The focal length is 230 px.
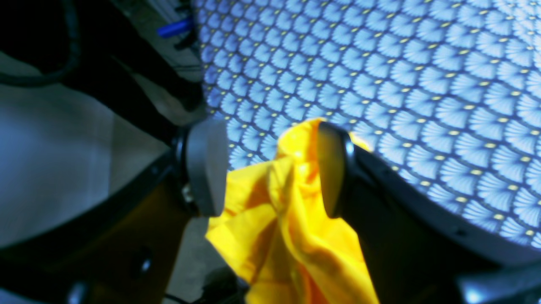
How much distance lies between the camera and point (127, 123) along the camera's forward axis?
4.485 ft

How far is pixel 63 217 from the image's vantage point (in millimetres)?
1076

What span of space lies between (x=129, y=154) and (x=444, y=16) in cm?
145.3

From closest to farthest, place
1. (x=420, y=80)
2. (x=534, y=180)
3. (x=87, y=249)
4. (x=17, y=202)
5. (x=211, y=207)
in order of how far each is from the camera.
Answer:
(x=87, y=249)
(x=211, y=207)
(x=534, y=180)
(x=420, y=80)
(x=17, y=202)

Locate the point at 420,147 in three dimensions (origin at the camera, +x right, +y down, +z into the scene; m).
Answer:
(0.137, -0.004, 0.211)

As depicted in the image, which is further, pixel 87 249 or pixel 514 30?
pixel 514 30

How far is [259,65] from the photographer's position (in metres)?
0.292

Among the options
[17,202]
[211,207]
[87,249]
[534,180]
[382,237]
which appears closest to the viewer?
[87,249]

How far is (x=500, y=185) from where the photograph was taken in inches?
7.32

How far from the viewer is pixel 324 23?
0.279 meters

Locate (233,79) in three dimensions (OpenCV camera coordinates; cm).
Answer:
(-4.8, -9.5, 29.9)

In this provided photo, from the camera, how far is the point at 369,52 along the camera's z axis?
0.252 meters

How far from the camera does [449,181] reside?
0.197m

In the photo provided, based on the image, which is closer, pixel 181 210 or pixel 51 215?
pixel 181 210

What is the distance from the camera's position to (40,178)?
41.29 inches

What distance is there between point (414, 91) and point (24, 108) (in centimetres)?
157.5

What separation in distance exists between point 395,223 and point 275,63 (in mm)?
258

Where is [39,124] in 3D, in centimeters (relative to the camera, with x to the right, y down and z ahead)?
(-113.1, -13.8, 111.5)

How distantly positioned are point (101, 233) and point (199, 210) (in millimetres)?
40

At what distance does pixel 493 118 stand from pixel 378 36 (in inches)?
5.30

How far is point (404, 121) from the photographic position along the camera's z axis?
22.1 centimetres

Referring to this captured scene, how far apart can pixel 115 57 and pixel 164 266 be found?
3.622 feet

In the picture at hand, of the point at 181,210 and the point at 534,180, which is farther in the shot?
the point at 534,180
